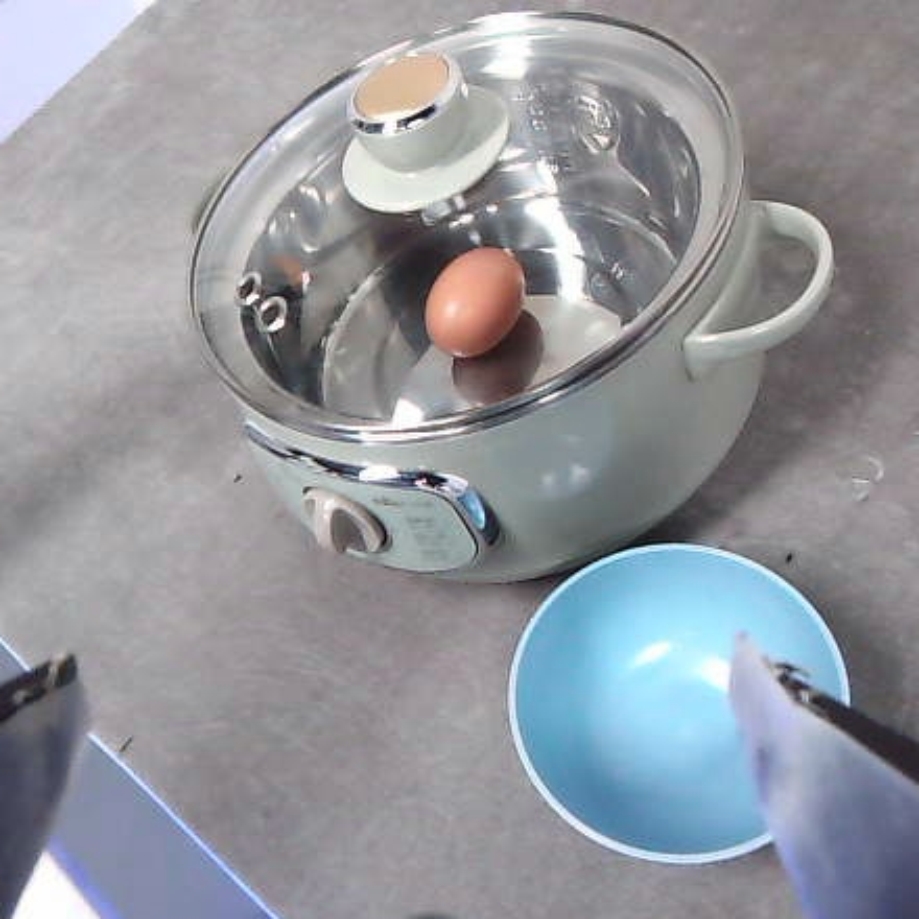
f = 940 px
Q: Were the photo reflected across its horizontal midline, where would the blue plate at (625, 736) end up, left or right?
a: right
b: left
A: a: right
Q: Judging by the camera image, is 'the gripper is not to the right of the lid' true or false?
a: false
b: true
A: b: true
